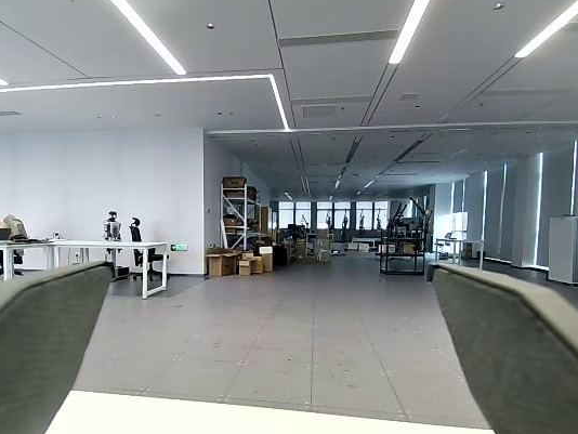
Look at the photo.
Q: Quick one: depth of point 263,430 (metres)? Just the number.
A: 0.370
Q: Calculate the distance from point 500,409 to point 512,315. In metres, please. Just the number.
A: 0.020
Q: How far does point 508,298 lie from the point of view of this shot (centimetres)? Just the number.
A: 6.3
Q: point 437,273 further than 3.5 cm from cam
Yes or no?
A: yes
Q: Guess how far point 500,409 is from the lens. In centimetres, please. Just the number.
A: 6.5
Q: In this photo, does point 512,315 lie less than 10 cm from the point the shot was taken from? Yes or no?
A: yes
